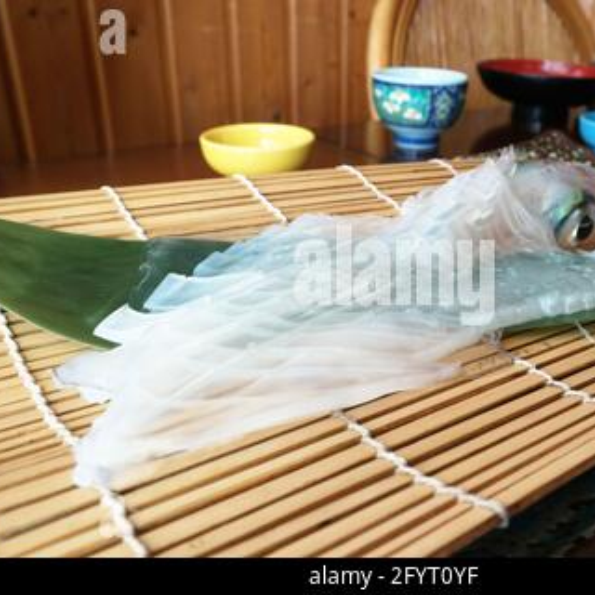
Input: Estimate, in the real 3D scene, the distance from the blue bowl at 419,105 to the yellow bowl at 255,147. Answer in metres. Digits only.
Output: 0.151
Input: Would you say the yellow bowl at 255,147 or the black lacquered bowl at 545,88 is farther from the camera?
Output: black lacquered bowl
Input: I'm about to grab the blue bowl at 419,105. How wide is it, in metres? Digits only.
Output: 0.076
